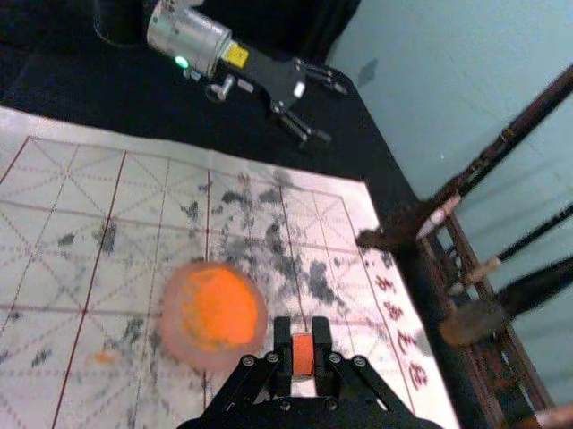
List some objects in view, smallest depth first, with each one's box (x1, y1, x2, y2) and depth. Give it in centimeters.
1. calligraphy brush: [440, 257, 573, 346], 30.0 cm
2. wooden brush rack: [420, 215, 554, 428], 30.6 cm
3. bowl with orange paint: [160, 262, 268, 371], 30.8 cm
4. white calligraphy grid paper: [0, 136, 458, 427], 32.9 cm
5. black cylindrical container: [94, 0, 143, 47], 36.4 cm
6. calligraphy brush: [356, 64, 573, 251], 44.0 cm

